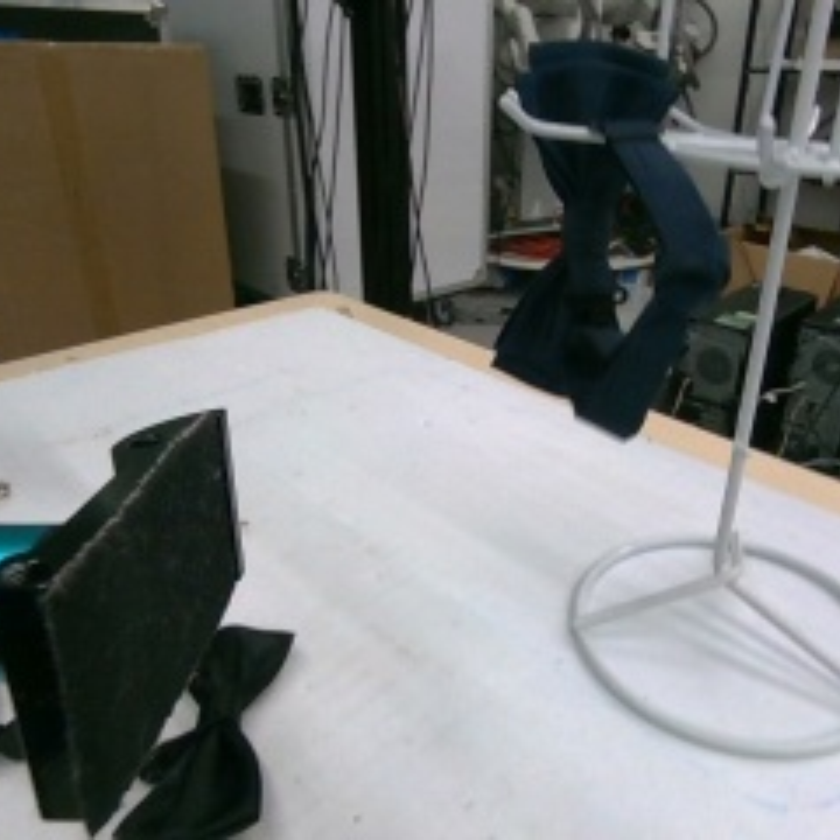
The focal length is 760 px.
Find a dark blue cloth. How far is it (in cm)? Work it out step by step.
Pixel: (596, 85)
Edge pixels: (601, 426), (634, 53)
Size in the image = √((634 - 601)² + (426 - 53)²) = 374 px
True size ≈ 11.8 cm
Depth = focal length × true size / size in the image = 760 × 11.8 / 374 = 24.0 cm
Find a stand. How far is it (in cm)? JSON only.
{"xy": [792, 159], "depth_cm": 21.5}
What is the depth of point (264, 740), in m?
0.28
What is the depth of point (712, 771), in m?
0.27
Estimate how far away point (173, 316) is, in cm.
210.5
